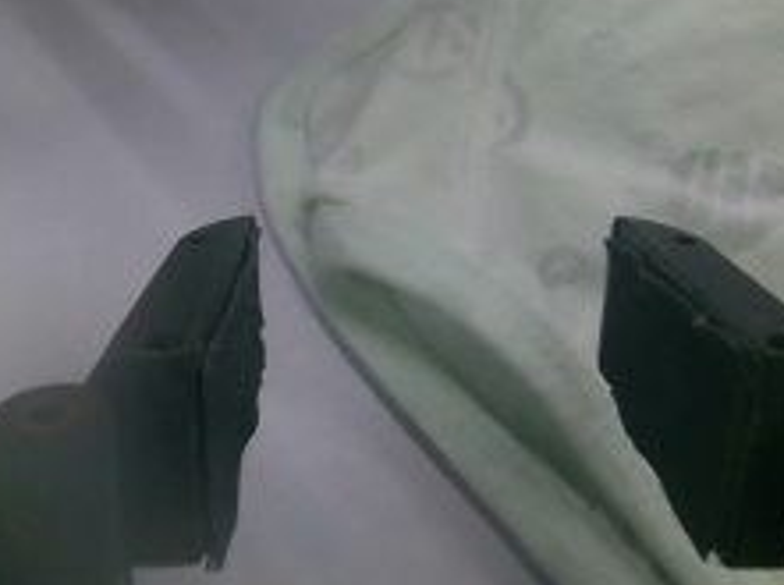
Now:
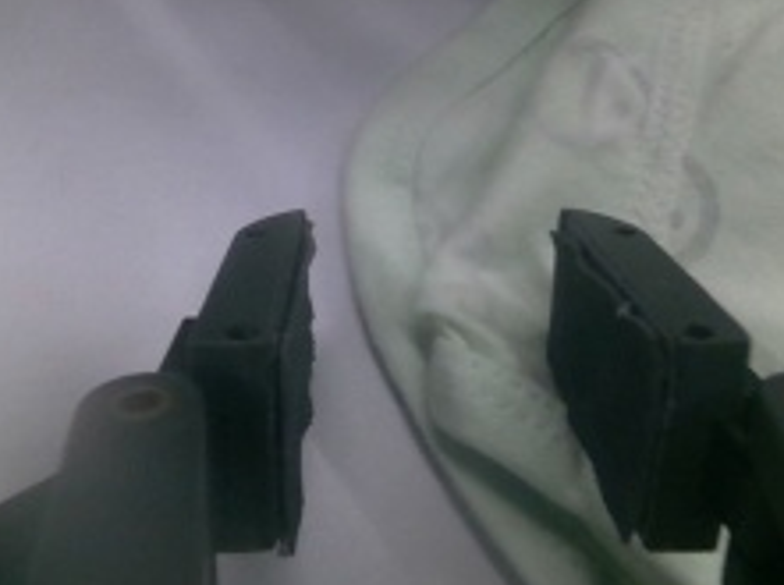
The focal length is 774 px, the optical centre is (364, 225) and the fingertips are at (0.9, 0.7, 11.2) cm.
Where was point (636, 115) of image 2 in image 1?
[467, 49]
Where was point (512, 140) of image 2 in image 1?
[375, 81]
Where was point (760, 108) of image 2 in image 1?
[558, 35]
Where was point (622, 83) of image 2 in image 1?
[457, 29]
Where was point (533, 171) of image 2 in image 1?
[390, 100]
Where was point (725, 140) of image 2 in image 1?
[532, 61]
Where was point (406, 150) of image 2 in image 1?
[298, 102]
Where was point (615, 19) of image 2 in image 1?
out of view
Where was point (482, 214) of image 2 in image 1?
[353, 133]
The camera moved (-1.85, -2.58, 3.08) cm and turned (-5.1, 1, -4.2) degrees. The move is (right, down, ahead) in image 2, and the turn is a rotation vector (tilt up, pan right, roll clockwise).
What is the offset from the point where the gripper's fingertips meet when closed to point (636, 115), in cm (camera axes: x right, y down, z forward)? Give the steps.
Same point in image 1: (467, 49)
Lens distortion: small
With the camera's turn undone = (467, 49) rotated by (5.1, -1, 4.2) degrees = (471, -17)
Shift in x = 471 - 636 = -165 px
Pixels from centre = 471 - 364 = 107 px
Depth = (focal length × move right - pixels from centre × move ahead) / shift = (774 × (-1.85) - 107 × 3.08) / (-165) = (-1431.9 - 329.56) / (-165) = -1761.46 / (-165) = 10.7 cm
Right of the camera = (x - centre x) × depth / focal length = (636 - 364) × 10.7 / 774 = 3.8 cm
Down from the camera = (y - centre y) × depth / focal length = (115 - 225) × 10.7 / 774 = -1.5 cm
Offset = (right, down, depth) - fingertips = (3.8, -1.5, 10.7) - (0.9, 0.7, 11.2) = (2.9, -2.2, -0.5) cm
Between the fingers? no
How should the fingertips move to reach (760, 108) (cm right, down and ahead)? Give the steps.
Same point in image 1: (558, 35)
Lens distortion: small
With the camera's turn undone = (558, 35) rotated by (5.1, -1, 4.2) degrees = (565, -24)
Shift in x = 565 - 760 = -195 px
Pixels from centre = 565 - 364 = 201 px
Depth = (focal length × move right - pixels from centre × move ahead) / shift = (774 × (-1.85) - 201 × 3.08) / (-195) = (-1431.9 - 619.08) / (-195) = -2050.98 / (-195) = 10.5 cm
Right of the camera = (x - centre x) × depth / focal length = (760 - 364) × 10.5 / 774 = 5.4 cm
Down from the camera = (y - centre y) × depth / focal length = (108 - 225) × 10.5 / 774 = -1.6 cm
Offset = (right, down, depth) - fingertips = (5.4, -1.6, 10.5) - (0.9, 0.7, 11.2) = (4.5, -2.3, -0.7) cm
Between the fingers? no
